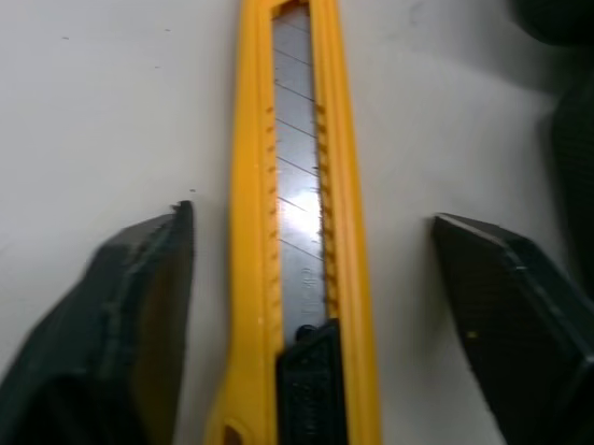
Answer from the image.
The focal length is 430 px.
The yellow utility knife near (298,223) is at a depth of 9 cm.
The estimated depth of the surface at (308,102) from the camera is 10 cm.
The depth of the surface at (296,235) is 9 cm.
